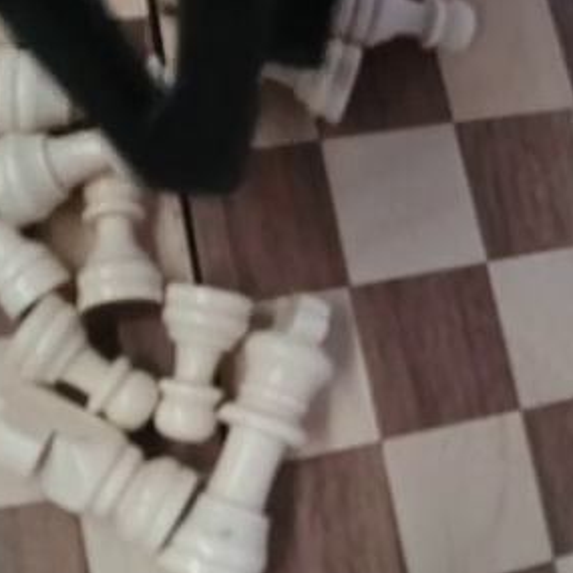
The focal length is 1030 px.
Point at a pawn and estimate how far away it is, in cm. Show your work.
Position in the image: (208, 320)
Opposite edges: (185, 440), (211, 288)
Apparent span = √((211 − 185)² + (440 − 288)²) = 154 px
Real span ≈ 2.7 cm
Depth = focal length × real span ÷ apparent span = 1030 × 2.7 ÷ 154 = 18.1 cm
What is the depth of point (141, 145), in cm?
13.8
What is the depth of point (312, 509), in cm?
18.6
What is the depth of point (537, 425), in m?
0.20
